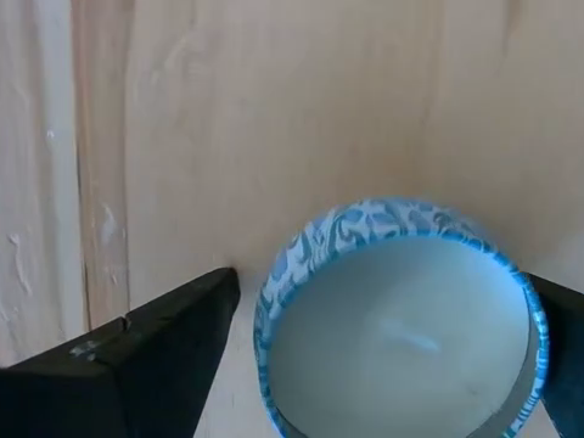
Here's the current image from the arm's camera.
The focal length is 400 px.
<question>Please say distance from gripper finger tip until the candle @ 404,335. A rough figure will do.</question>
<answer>25 mm</answer>
